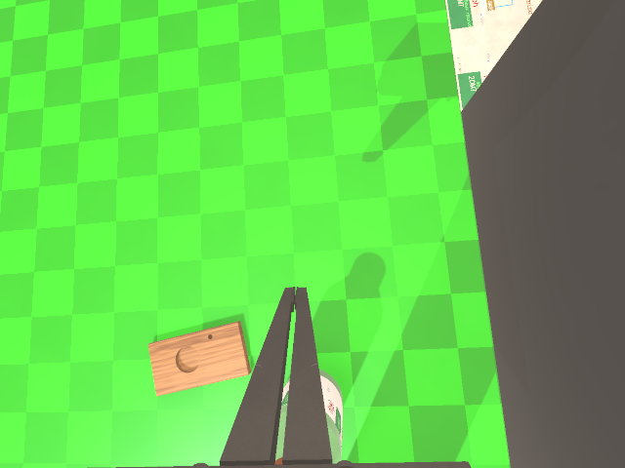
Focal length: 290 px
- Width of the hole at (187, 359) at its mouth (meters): 0.026
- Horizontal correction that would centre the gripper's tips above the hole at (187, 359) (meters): 0.150
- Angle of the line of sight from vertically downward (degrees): 10
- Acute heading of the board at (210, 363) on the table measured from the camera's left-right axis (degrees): 14
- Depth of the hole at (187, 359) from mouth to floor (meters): 0.005
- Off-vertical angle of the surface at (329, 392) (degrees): 0
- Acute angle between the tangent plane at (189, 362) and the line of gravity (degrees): 90
